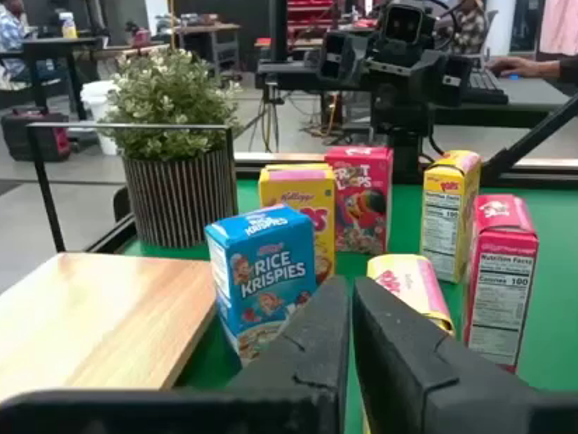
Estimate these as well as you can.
**Question:** How far should I advance the hand so its fingertips are level with the yellow box at pixel x=293, y=184, in metres?
**Answer:** 0.328

**Question:** 0.3 metres forward along the gripper axis — would that still leave it short of the red box at pixel x=505, y=239? True or false?
**Answer:** false

**Question:** I need the approach-axis distance from the fingertips to the blue cereal box at pixel x=258, y=240. Answer in metres.
**Answer:** 0.207

**Question:** Which way is the yellow box at pixel x=293, y=184 from the gripper, left or right?
**Answer:** left

